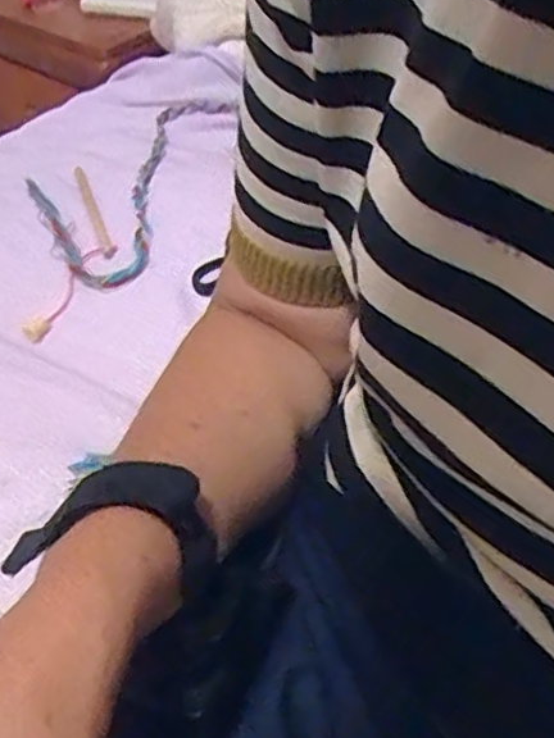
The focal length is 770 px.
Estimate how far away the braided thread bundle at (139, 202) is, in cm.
70.7
